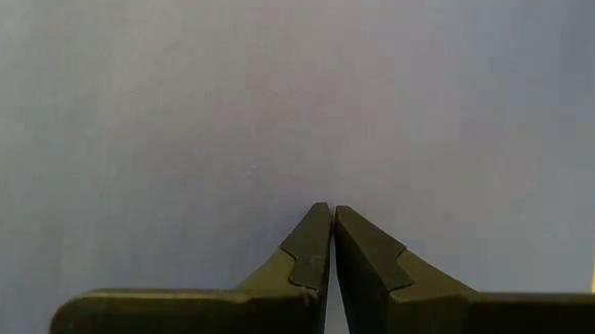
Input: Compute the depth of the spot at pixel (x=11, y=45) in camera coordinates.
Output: About 8.8 cm
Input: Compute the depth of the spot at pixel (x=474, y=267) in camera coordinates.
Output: About 13.6 cm
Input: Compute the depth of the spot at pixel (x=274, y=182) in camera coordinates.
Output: About 11.0 cm
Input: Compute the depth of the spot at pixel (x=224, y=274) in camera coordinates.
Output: About 10.5 cm
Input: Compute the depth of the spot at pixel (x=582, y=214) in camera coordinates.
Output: About 15.4 cm
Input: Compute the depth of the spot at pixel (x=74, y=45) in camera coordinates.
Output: About 9.3 cm
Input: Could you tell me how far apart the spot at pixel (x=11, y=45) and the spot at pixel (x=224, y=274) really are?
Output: About 8.7 cm
